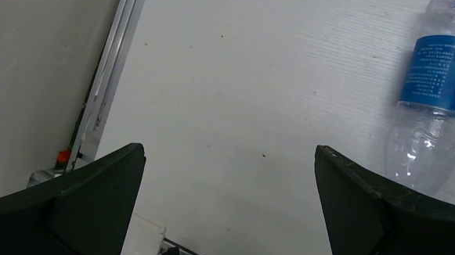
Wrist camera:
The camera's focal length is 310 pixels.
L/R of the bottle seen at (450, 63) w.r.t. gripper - Right.
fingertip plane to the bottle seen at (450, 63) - 12.2 cm.
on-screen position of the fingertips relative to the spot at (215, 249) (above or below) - Above.
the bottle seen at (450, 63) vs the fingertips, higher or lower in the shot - Higher.
